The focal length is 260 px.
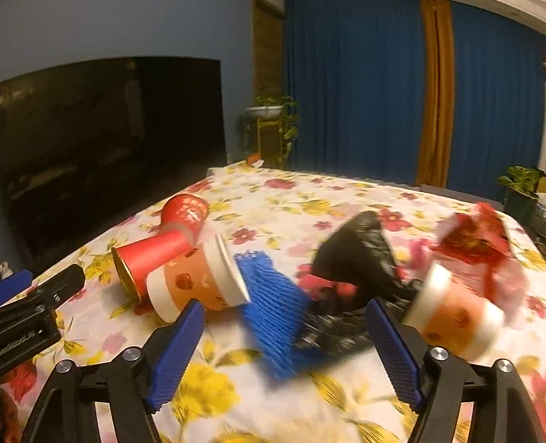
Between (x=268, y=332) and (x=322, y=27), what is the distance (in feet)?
10.769

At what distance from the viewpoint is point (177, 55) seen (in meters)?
1.308

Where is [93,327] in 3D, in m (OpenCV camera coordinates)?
(-0.196, 0.110, 0.209)

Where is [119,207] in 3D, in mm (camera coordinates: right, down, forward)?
(-763, -80, 1110)

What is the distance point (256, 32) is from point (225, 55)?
0.747 metres

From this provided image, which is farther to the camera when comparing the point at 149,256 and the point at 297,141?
the point at 297,141

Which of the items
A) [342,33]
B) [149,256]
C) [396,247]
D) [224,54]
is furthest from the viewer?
[342,33]

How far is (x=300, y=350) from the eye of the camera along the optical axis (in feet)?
0.545

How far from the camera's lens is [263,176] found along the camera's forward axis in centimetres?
64.1

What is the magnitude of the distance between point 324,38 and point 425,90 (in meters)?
1.298

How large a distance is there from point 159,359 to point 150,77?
1398mm

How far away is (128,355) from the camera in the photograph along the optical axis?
6.6cm

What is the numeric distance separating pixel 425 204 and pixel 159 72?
1343mm

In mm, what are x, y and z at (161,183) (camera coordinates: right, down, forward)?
(-627, -221, 1339)

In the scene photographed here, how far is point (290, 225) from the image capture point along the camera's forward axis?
39.7 cm

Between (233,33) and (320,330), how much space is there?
2375 millimetres

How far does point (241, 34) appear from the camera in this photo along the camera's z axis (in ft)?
6.114

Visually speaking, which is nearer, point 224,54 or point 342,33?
point 224,54

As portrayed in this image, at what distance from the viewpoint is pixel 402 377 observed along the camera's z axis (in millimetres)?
66

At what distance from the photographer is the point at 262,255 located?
290mm

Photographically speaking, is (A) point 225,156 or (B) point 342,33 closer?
(A) point 225,156

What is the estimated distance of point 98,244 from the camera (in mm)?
374

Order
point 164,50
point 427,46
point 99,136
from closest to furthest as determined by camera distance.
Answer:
point 99,136 < point 164,50 < point 427,46
